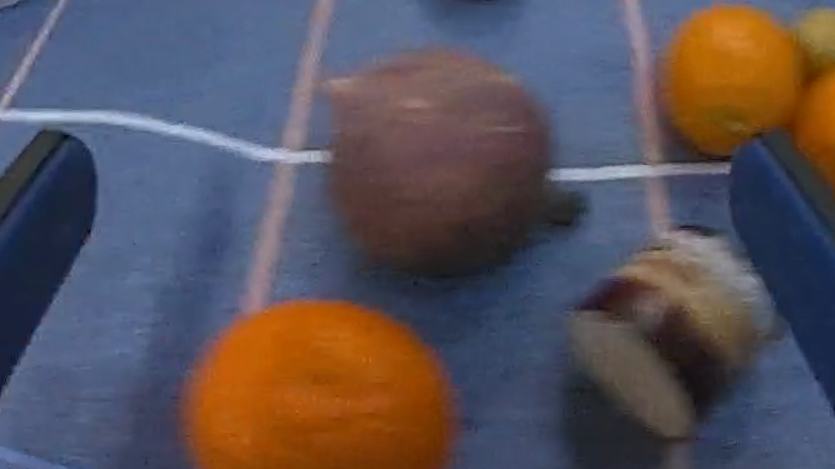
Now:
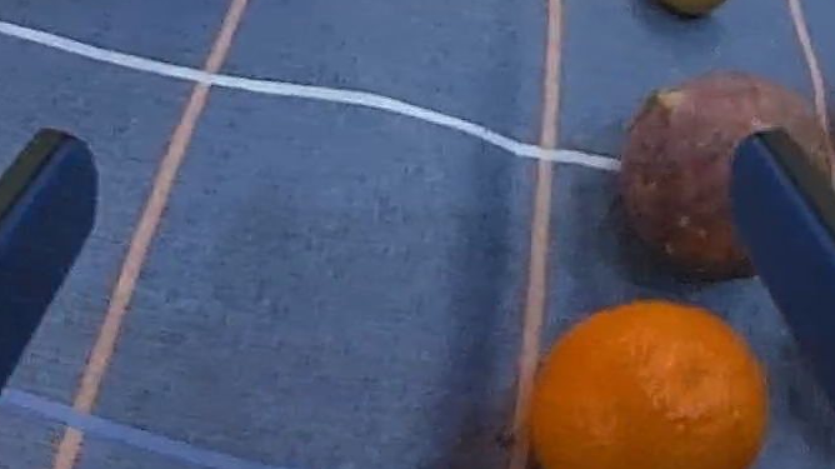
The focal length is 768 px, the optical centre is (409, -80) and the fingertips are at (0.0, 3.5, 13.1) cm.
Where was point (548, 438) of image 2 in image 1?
[201, 439]
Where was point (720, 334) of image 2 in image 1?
[374, 338]
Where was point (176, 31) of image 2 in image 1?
out of view
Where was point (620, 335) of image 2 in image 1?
[264, 338]
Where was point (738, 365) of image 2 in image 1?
[390, 371]
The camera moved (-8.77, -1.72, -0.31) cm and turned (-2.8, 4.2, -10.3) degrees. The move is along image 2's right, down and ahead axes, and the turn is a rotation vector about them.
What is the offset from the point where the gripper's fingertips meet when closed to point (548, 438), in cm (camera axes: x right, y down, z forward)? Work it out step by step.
In image 1: (201, 439)
Lens distortion: too large to triangulate
Depth by eye ≈ 11.4 cm
Right of the camera ≈ 2.5 cm
Down from the camera ≈ 9.4 cm
Offset = (right, down, depth) - fingertips = (2.5, 9.4, 11.4) - (0.0, 3.5, 13.1) = (2.5, 5.9, -1.7) cm
Would closing now pinch that exact spot? no
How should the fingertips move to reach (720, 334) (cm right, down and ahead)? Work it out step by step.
In image 1: (374, 338)
Lens distortion: too large to triangulate
Depth by eye ≈ 12.3 cm
Right of the camera ≈ 6.0 cm
Down from the camera ≈ 8.0 cm
Offset = (right, down, depth) - fingertips = (6.0, 8.0, 12.3) - (0.0, 3.5, 13.1) = (6.0, 4.5, -0.8) cm
Would closing now pinch that exact spot? no
